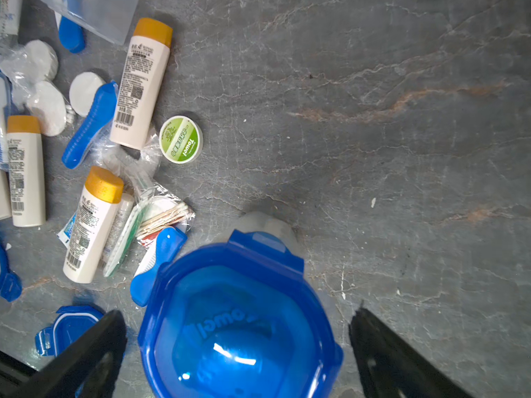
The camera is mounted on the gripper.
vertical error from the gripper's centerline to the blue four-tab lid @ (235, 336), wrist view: 0.7 cm down
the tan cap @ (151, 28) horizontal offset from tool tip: 8.8 cm left
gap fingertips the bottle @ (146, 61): 23.2 cm
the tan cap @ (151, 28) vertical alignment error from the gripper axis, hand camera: 11.5 cm up
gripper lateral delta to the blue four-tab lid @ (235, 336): 0.2 cm left
